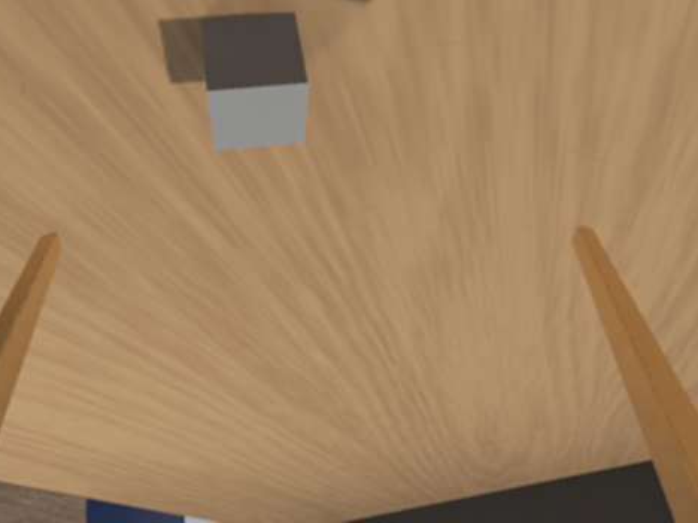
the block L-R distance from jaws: 1.4 cm left
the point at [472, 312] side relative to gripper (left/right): right
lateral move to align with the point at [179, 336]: 6.9 cm left
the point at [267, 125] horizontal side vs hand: left
